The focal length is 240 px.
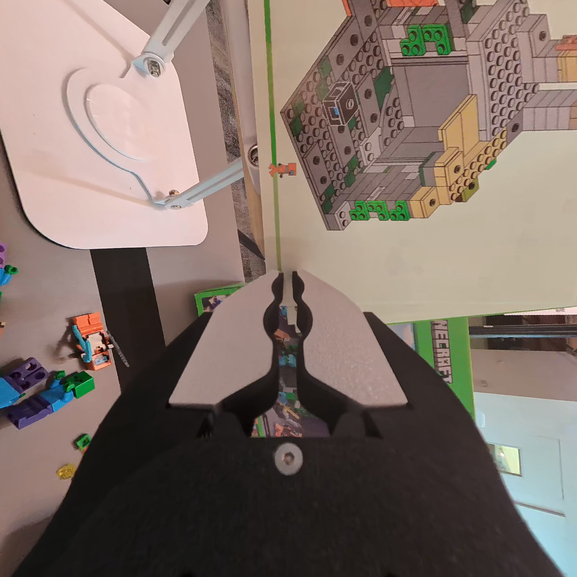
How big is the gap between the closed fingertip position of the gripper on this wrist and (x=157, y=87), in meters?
0.279

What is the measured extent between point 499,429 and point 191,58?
5.107 meters

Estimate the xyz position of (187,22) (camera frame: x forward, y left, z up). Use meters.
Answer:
(0.210, 0.088, 0.231)

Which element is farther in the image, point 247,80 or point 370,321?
point 247,80

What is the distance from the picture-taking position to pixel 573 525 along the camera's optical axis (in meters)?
3.238

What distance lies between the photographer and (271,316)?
9.9 centimetres

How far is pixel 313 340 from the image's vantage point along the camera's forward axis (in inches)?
3.25

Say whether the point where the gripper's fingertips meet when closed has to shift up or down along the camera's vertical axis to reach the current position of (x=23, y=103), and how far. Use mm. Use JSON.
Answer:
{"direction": "up", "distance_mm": 122}

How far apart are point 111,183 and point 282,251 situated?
19.4 cm

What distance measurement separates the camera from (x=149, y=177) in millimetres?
244

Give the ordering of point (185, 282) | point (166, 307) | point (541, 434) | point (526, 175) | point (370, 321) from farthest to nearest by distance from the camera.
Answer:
point (541, 434), point (185, 282), point (166, 307), point (526, 175), point (370, 321)

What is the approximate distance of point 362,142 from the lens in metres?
0.112

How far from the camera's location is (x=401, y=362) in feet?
0.246

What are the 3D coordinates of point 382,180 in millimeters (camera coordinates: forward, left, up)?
(118, -46, 52)

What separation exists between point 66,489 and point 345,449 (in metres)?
0.242

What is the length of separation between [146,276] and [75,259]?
0.186ft

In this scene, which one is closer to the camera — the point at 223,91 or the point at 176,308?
the point at 176,308

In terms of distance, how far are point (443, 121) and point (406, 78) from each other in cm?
2.5

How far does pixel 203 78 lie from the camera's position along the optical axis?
0.333 meters

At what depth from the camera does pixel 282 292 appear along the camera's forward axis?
0.130 meters

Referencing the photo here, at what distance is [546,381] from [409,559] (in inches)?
209.12

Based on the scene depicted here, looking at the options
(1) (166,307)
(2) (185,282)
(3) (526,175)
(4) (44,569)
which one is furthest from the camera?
(2) (185,282)

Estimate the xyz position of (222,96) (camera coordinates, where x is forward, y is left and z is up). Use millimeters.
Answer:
(1444, 395, 1143)

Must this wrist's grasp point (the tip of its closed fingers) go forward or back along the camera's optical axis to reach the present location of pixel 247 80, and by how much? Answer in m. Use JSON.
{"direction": "back", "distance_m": 0.024}

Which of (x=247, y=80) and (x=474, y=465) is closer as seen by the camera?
(x=474, y=465)

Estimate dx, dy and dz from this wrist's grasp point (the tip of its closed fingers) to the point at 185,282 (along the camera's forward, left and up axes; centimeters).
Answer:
(13.6, 11.9, -0.2)

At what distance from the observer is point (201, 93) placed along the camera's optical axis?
0.327 m
